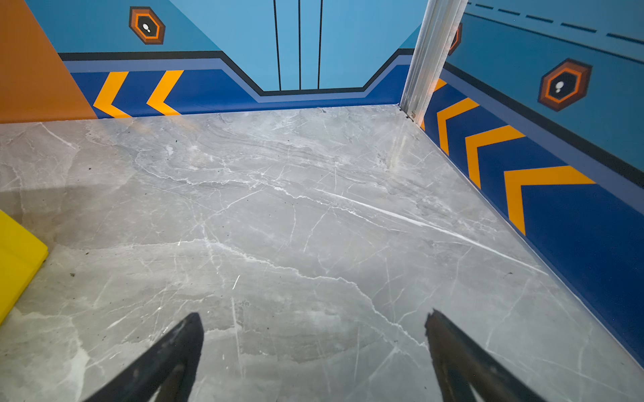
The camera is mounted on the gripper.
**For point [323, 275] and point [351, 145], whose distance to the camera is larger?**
point [351, 145]

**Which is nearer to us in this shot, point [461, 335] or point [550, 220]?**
point [461, 335]

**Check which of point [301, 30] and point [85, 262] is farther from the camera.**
point [301, 30]

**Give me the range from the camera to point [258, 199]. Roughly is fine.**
10 inches

